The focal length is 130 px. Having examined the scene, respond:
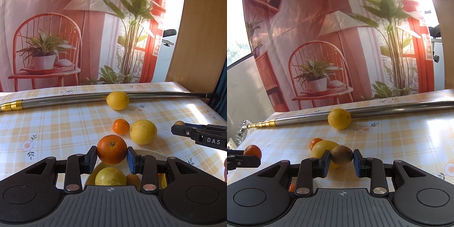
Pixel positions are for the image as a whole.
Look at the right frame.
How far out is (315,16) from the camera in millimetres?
598

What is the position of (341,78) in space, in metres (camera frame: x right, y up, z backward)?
(0.006, 0.213, -0.772)

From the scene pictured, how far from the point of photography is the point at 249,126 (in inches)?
21.73

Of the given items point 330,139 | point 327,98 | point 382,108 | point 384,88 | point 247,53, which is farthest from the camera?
point 247,53

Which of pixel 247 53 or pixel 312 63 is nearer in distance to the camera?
pixel 312 63

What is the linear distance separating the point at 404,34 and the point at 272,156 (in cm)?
76.9

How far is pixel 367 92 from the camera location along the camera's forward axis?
0.77 meters

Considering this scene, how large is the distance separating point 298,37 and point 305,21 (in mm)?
116

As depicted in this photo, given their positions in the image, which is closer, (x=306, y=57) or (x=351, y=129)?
(x=351, y=129)

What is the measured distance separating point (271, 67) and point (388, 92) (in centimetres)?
84.9

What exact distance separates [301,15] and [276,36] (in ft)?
0.78

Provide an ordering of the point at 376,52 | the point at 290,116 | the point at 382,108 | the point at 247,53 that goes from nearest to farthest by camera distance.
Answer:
the point at 382,108 → the point at 290,116 → the point at 376,52 → the point at 247,53

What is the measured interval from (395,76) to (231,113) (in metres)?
1.53

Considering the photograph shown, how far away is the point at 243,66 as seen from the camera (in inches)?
38.88

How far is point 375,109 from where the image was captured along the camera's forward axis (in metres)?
0.35

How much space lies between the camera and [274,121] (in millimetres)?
476

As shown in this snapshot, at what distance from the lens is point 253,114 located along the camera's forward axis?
3.883ft

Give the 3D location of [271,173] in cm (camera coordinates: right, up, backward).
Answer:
(-4.6, -3.9, -7.1)

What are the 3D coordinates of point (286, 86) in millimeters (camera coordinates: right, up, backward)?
(-398, 205, -904)

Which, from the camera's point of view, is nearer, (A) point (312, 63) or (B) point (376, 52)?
(B) point (376, 52)

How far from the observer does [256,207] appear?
0.04m

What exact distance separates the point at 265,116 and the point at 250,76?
47.1cm

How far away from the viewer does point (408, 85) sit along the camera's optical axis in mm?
650
